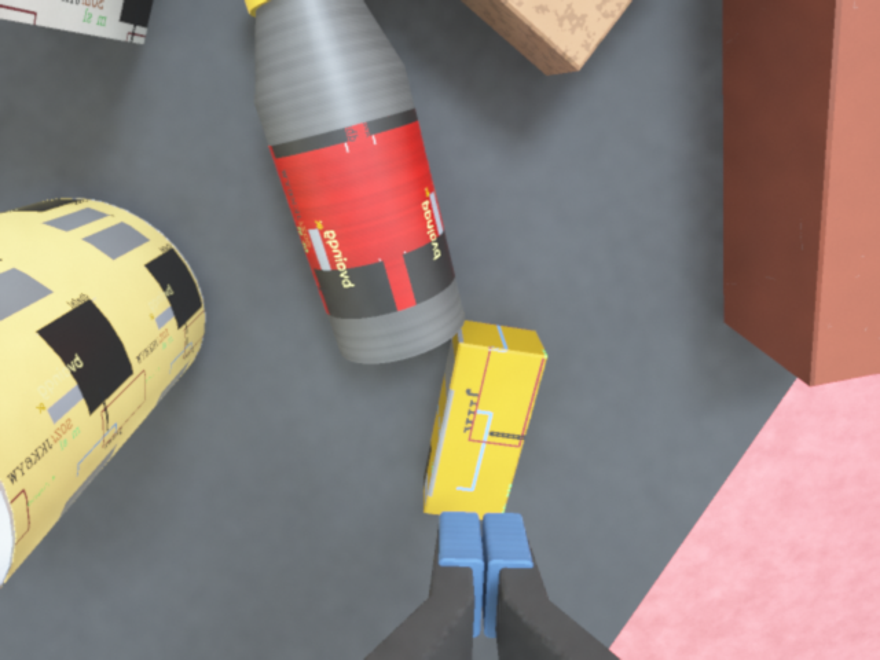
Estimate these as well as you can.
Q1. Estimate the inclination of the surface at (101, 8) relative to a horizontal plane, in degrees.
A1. 90°.

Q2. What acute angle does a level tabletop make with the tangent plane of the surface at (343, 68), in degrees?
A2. 28°.

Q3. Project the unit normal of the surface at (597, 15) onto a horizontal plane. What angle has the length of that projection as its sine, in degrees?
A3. 0°.

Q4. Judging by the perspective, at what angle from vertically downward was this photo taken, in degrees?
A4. 23°.

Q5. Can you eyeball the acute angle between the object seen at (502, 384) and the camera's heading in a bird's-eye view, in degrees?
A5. 14°.

